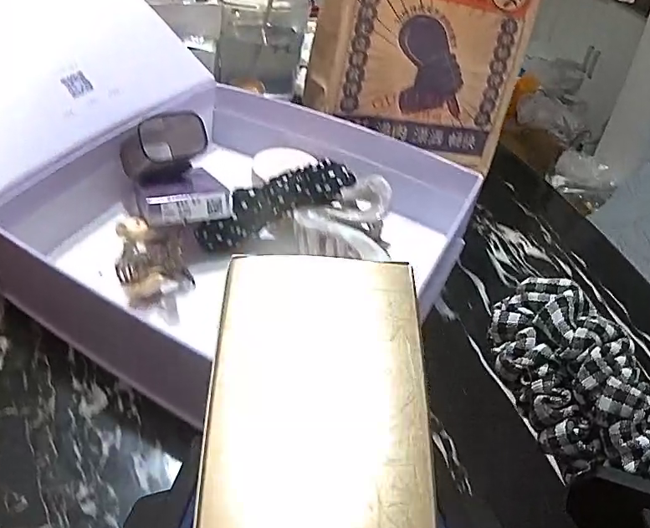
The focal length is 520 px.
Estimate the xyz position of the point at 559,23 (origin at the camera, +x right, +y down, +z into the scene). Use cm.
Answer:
(109.4, -115.6, 205.1)

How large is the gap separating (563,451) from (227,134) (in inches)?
14.19

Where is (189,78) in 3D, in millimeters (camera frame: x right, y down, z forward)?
(-103, -146, 371)

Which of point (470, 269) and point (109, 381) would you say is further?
point (470, 269)

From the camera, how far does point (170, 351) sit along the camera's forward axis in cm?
20.1

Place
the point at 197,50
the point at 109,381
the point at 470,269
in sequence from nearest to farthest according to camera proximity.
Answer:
the point at 109,381 < the point at 470,269 < the point at 197,50

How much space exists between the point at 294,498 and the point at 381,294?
49 millimetres

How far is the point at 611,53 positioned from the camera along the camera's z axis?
186.0 centimetres

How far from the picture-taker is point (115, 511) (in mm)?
188

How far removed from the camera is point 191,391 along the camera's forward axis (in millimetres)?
211

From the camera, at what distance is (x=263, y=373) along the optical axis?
0.101m

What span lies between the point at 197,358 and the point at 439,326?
0.160 meters

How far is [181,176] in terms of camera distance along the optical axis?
322mm

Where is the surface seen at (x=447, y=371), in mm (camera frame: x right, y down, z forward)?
(69, 59, 275)

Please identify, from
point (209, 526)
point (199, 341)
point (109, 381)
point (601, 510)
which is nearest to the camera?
point (209, 526)

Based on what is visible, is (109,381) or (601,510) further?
(109,381)

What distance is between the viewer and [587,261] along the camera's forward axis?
0.383m

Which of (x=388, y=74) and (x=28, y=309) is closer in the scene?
(x=28, y=309)

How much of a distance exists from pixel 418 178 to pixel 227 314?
26.9 cm

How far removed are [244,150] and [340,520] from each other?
1.181ft

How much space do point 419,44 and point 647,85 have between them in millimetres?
1558

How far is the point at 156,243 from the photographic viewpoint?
0.932 feet

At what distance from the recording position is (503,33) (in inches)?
14.06
